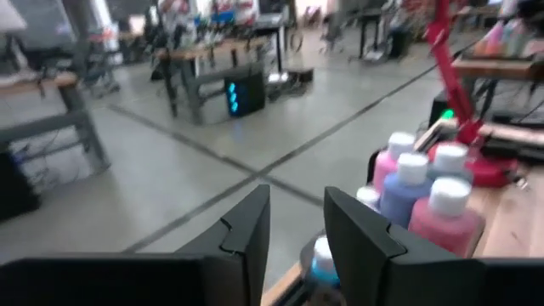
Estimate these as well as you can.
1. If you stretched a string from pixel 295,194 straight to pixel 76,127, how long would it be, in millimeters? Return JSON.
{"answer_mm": 2068}
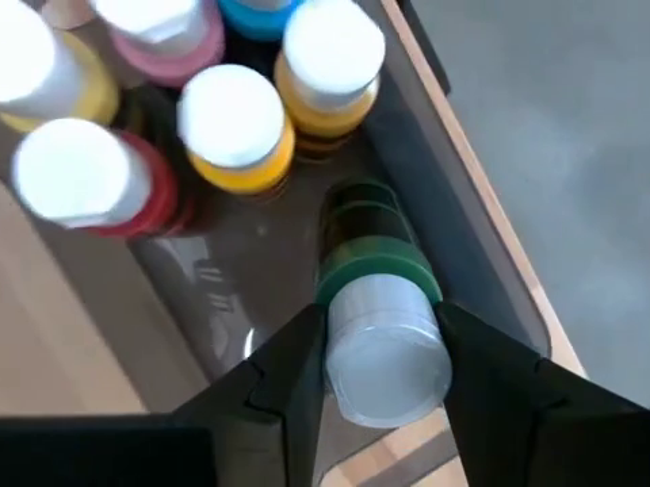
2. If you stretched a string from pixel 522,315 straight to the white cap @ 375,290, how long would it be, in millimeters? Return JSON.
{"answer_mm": 150}
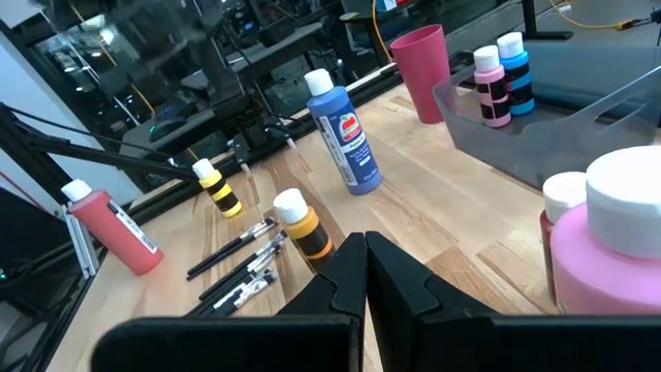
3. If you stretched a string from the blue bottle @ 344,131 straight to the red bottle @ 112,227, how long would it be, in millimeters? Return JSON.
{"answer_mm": 361}
